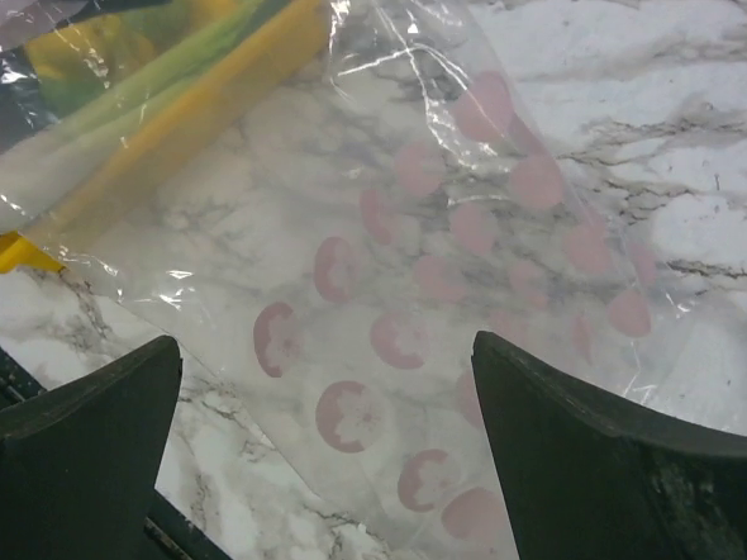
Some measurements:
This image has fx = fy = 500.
Can you tell me the distance from the gripper's fingers to the yellow tray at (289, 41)? A rough figure will do.
34 cm
